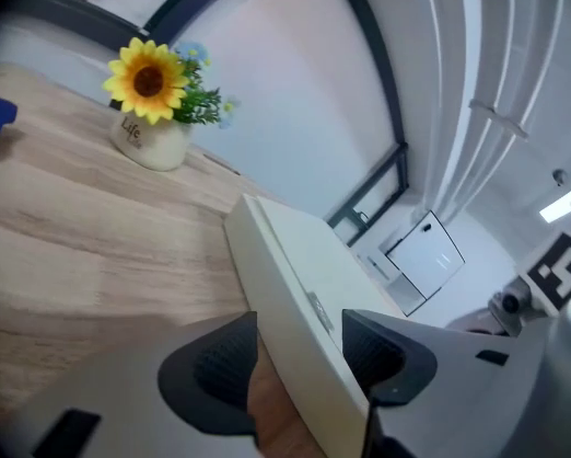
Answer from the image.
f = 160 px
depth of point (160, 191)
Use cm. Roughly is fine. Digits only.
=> 19
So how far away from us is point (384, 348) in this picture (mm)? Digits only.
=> 52
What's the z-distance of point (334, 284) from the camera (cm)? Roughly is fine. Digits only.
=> 19
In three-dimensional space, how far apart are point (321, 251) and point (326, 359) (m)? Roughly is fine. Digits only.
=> 0.16
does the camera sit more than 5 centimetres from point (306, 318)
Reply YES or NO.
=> YES.
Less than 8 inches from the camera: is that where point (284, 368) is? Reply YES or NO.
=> YES.
